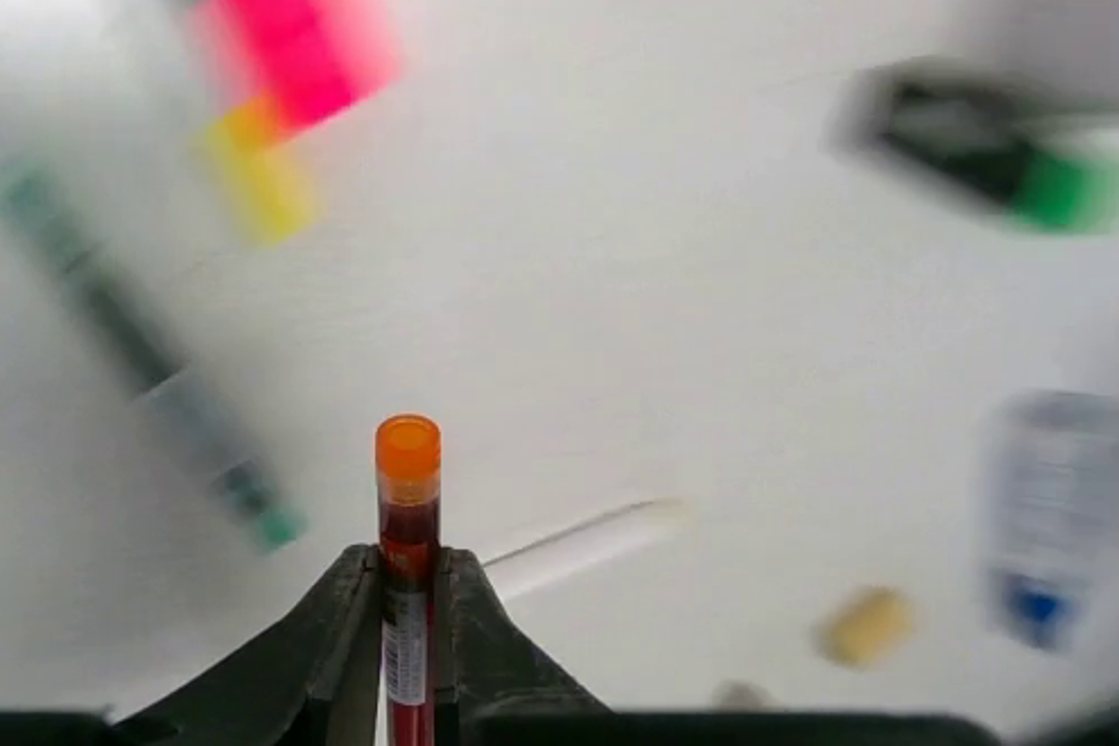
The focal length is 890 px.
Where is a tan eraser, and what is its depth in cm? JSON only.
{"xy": [873, 622], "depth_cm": 36.0}
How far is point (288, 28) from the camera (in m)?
0.182
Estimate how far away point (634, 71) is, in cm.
22.8
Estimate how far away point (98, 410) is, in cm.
21.7
